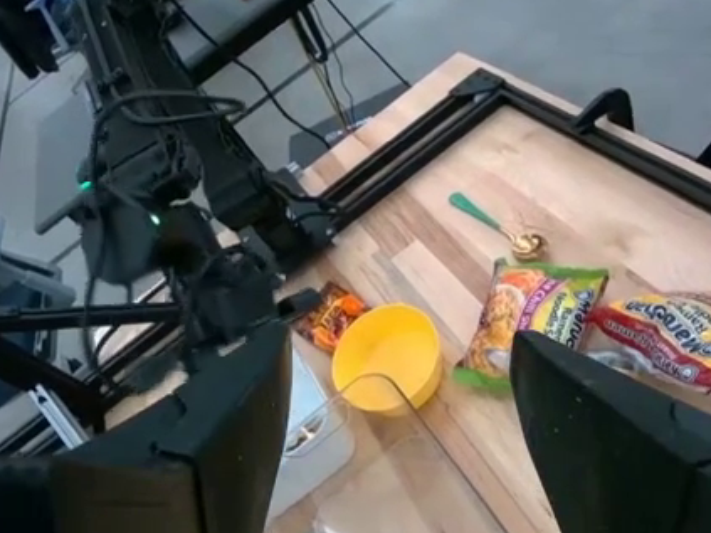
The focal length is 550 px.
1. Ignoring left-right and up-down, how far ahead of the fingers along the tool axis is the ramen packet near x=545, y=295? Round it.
38 cm
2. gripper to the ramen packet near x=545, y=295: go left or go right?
right
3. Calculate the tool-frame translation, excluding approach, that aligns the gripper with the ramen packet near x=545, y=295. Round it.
17 cm to the right and 16 cm down
